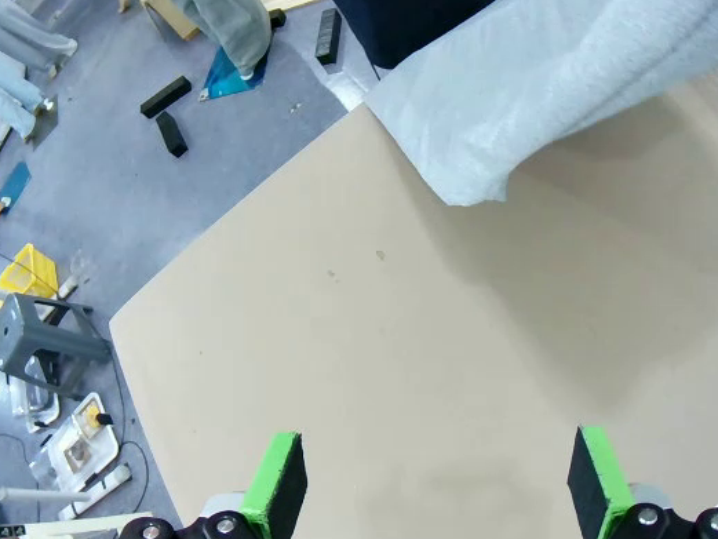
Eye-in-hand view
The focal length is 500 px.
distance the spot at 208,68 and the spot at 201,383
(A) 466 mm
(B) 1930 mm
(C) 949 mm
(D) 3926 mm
B
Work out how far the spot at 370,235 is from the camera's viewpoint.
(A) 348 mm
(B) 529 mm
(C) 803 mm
B
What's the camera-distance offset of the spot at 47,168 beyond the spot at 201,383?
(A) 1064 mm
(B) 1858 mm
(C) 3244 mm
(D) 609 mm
B
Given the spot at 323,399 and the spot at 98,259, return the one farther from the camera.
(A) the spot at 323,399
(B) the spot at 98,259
B
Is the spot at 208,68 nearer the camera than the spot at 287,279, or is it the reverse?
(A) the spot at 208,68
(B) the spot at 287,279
B
